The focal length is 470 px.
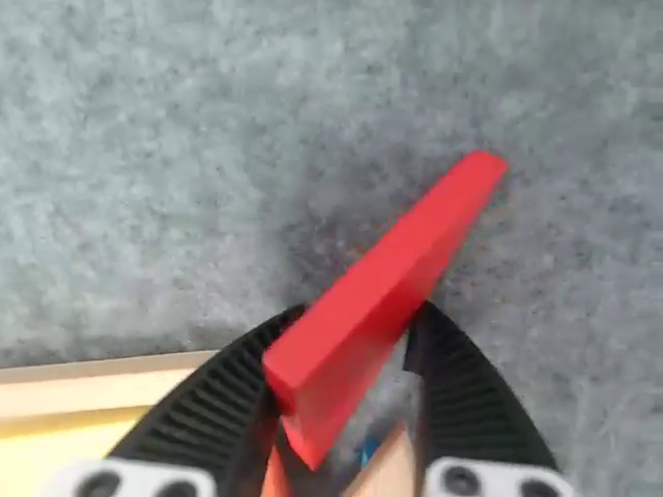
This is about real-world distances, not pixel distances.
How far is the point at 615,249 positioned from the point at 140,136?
111mm

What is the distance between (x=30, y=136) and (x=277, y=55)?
6.1cm

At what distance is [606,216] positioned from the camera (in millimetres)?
105

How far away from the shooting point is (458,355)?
0.102m

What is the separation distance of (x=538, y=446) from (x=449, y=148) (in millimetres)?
61

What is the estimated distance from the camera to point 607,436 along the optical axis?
12.3 cm

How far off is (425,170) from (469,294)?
33 millimetres

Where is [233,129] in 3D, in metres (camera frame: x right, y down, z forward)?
(-0.021, -0.025, 0.106)

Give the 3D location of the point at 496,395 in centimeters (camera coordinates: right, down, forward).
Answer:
(3.3, 3.0, 9.2)

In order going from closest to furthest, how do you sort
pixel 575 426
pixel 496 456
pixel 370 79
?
pixel 496 456, pixel 370 79, pixel 575 426

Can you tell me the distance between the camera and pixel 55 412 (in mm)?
122

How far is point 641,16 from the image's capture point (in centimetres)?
9.2

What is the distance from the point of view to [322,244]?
0.113m

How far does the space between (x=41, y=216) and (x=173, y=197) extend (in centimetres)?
3.4

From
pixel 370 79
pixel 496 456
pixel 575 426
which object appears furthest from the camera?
pixel 575 426

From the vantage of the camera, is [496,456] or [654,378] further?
[654,378]

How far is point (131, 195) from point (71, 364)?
1.93 inches

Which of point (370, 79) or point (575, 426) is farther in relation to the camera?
point (575, 426)

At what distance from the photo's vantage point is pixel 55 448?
12.5 cm

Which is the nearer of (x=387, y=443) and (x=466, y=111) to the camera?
(x=466, y=111)

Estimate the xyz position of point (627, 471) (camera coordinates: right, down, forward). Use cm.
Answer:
(8.1, 6.2, 12.6)

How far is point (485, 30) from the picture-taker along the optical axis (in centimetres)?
9.6

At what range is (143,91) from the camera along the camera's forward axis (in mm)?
105
